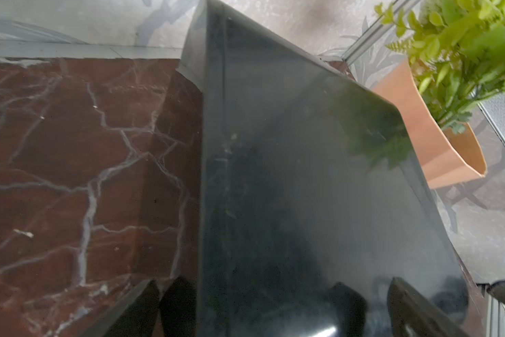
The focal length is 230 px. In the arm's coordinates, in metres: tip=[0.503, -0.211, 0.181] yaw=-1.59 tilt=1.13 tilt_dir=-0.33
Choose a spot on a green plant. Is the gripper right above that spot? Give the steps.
Green plant: pixel (499, 28)
Spot straight below the gripper: (173, 305)
Error right in the image ≈ 0.186 m
Error up in the image ≈ 0.205 m
Image right, in the arm's axes = (cos(yaw), sin(yaw)) = (cos(-1.59), sin(-1.59)) = (-0.019, -1.000)
Image up, in the arm's axes = (-sin(yaw), cos(yaw)) = (1.000, -0.019)
Move = error right * image right + error up * image up = 0.186 * (-0.019, -1.000) + 0.205 * (1.000, -0.019) = (0.201, -0.190) m
New position = tip + move = (0.503, -0.211) + (0.201, -0.190) = (0.704, -0.401) m
Distance to move = sqrt(0.201^2 + (-0.190)^2) = 0.277 m
Lined up (within 0.02 m)? 0.277 >= 0.02, so no
